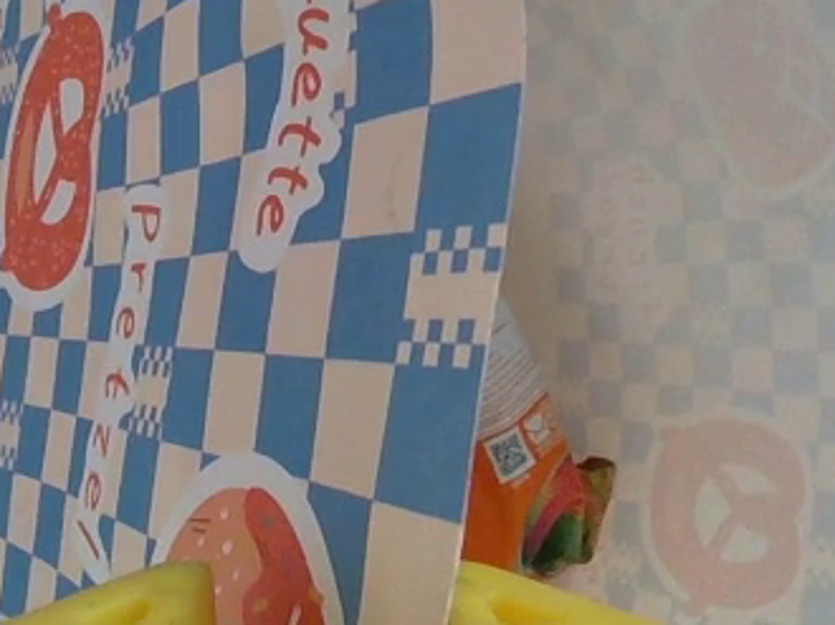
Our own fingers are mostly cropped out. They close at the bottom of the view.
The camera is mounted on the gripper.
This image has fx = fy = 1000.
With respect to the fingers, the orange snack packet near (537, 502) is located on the right.
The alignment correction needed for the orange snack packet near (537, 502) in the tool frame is 6.1cm to the right and 11.1cm down.
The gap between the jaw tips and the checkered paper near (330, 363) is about 2.4cm.
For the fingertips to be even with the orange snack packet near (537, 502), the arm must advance 14.4cm.
